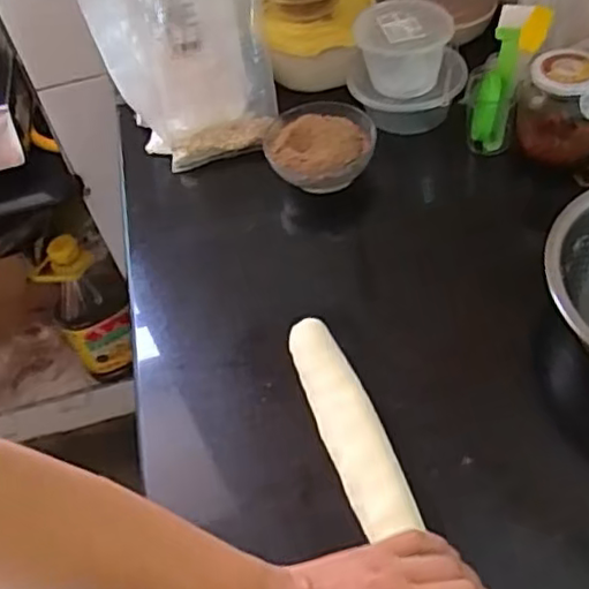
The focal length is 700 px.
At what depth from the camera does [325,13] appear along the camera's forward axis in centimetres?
83.1

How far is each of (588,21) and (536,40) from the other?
0.119 metres

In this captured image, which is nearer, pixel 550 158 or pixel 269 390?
pixel 269 390

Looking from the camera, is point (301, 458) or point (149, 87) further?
point (149, 87)

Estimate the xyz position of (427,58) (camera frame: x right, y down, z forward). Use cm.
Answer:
(14.8, -26.4, 76.1)

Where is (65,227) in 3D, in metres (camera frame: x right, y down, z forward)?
(-0.451, -0.134, 1.427)

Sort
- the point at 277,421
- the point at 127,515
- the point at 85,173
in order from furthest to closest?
the point at 85,173 > the point at 277,421 > the point at 127,515

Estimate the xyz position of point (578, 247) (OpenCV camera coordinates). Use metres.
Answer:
(0.256, -0.042, 0.615)

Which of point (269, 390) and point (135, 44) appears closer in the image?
point (269, 390)

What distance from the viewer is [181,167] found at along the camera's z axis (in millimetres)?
821

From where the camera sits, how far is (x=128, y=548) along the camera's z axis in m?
0.397

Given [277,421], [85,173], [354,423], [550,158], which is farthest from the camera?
[85,173]

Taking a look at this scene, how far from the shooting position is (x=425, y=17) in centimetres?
72.8

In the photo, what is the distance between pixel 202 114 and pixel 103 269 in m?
0.660

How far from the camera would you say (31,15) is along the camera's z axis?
88.2 centimetres

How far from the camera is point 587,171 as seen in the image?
706 mm

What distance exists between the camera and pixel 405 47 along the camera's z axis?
28.16 inches

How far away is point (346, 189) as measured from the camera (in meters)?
0.780

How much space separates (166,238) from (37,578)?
0.424 metres

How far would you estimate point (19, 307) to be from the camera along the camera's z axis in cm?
147.1

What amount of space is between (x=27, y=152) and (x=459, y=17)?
2.334 ft

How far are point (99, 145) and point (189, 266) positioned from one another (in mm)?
432

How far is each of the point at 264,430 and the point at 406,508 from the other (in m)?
0.146
